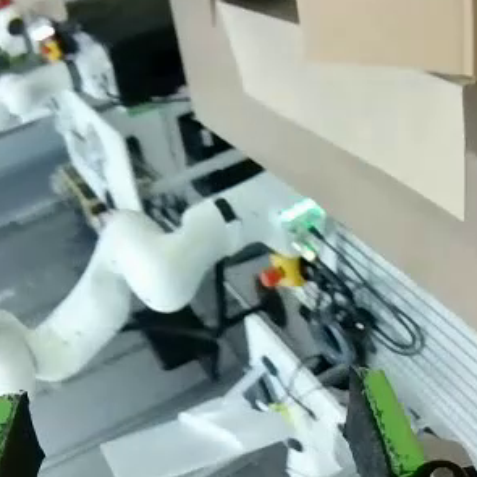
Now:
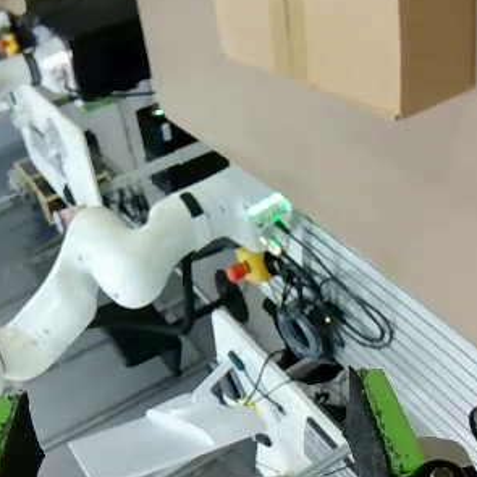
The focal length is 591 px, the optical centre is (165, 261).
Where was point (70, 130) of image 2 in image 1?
[110, 135]
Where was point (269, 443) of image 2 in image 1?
[300, 449]
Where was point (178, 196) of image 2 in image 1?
[212, 201]
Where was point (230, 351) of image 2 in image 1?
[263, 356]
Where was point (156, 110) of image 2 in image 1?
[193, 116]
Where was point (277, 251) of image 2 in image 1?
[310, 257]
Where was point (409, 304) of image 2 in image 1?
[440, 311]
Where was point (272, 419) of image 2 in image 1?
[303, 424]
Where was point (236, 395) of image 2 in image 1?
[268, 400]
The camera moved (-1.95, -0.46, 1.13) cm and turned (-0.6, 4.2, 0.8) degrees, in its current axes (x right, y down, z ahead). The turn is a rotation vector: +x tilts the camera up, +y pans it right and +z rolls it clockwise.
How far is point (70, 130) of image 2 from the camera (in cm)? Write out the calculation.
Same point in image 1: (110, 135)
Lens distortion: small
Corrected for the turn = (110, 135) rotated by (0.6, -4.2, -0.8) degrees = (64, 128)
Shift in x = 64 - 70 = -6 px, too small to triangulate
Depth by eye ~ 210.0 cm
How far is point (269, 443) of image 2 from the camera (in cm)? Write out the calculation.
Same point in image 1: (300, 449)
Lens distortion: too large to triangulate
Depth by eye ~ 140.8 cm
